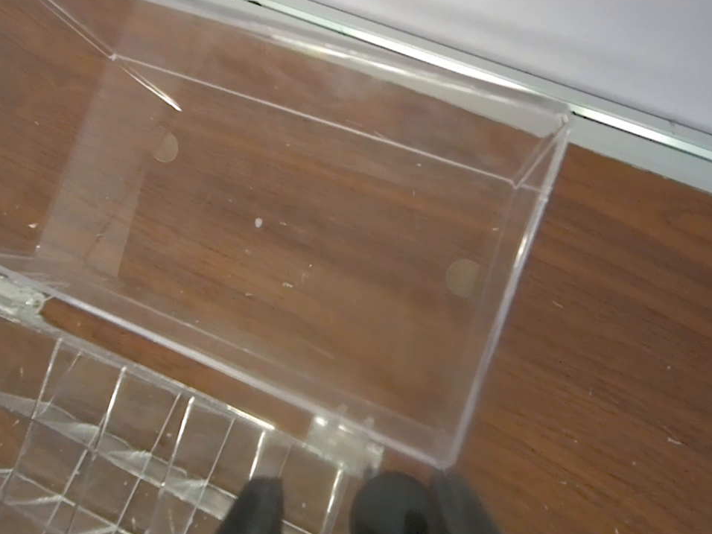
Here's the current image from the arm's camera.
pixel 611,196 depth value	28.6 cm
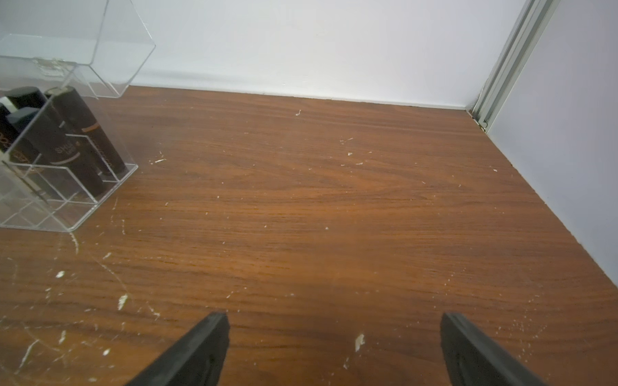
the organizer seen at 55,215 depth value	22.4 cm
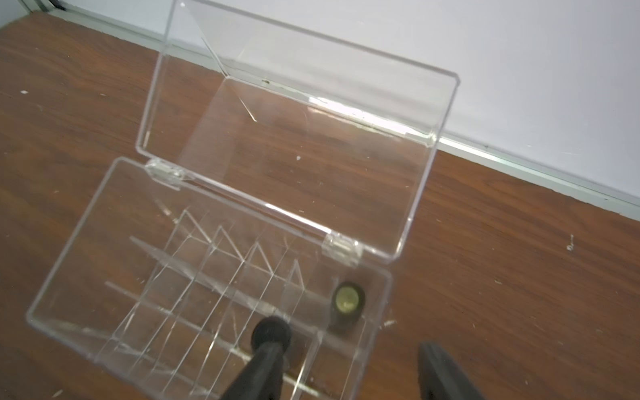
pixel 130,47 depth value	43.5 cm
